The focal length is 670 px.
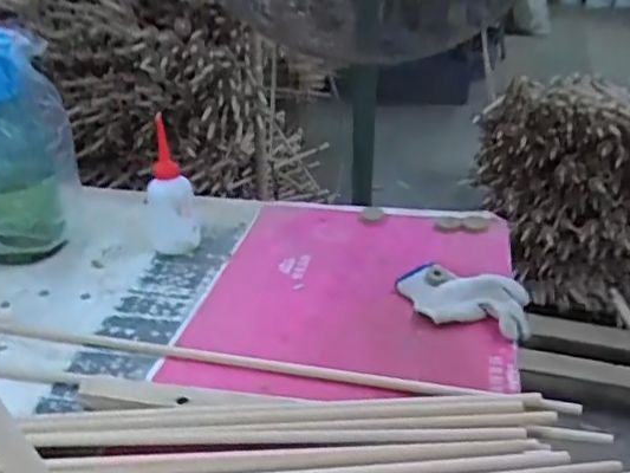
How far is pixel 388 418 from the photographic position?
55.7cm

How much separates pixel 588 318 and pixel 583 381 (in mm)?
209

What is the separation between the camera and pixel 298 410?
0.58m

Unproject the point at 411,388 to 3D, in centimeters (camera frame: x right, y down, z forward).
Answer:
(9.1, 14.2, 62.4)

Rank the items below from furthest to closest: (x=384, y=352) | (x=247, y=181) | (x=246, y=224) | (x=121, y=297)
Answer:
1. (x=247, y=181)
2. (x=246, y=224)
3. (x=121, y=297)
4. (x=384, y=352)

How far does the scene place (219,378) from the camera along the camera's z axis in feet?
2.16

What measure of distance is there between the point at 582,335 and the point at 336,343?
40.93 inches

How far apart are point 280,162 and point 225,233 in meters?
1.16

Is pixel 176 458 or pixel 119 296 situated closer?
pixel 176 458

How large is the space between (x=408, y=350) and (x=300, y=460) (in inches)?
7.47

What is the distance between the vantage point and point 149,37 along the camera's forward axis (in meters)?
1.40

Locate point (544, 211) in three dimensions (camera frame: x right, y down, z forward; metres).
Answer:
(0.575, -0.064, 1.664)

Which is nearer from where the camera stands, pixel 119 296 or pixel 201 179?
pixel 119 296

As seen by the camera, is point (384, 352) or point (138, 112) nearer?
point (384, 352)

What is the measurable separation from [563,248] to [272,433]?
1242 mm

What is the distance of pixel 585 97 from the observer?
1.60 meters

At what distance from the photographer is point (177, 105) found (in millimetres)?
1390

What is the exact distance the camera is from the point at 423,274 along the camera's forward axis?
76.7 cm

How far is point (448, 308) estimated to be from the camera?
71.5cm

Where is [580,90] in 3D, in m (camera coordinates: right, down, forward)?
(0.665, -0.365, 1.658)

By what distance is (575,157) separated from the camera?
154.8cm

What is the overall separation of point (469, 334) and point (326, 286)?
176 mm

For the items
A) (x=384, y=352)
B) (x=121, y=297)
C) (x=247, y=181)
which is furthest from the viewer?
(x=247, y=181)
